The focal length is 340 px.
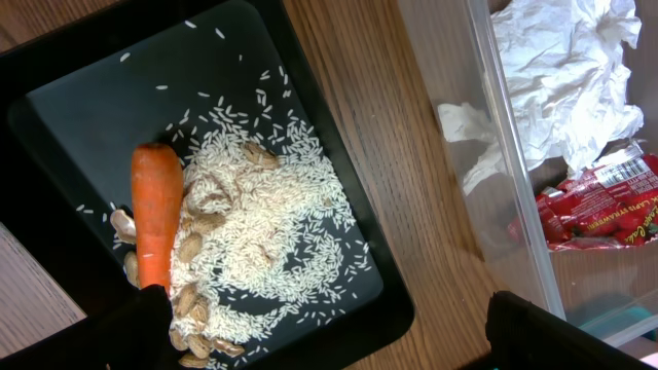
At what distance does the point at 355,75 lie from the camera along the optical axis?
0.232 m

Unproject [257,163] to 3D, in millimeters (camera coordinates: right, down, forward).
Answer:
(-51, -15, 233)

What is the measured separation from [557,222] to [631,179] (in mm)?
64

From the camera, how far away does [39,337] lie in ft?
0.793

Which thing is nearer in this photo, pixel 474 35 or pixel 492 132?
pixel 474 35

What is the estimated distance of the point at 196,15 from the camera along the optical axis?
203mm

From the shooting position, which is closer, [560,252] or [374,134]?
[374,134]

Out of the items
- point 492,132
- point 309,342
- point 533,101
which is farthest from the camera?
point 309,342

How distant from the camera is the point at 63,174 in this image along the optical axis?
0.697ft

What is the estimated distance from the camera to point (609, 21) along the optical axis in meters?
0.242

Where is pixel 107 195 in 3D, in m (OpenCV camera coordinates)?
(-0.149, 0.006, 0.221)

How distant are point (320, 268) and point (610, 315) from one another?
12.49 inches

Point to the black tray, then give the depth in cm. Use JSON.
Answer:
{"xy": [72, 94], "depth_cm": 20.2}

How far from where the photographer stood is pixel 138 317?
0.080 metres

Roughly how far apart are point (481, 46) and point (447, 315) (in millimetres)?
248

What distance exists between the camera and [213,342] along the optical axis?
0.266 m

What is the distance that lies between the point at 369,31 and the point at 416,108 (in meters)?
0.064

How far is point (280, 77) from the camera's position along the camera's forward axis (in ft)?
0.727
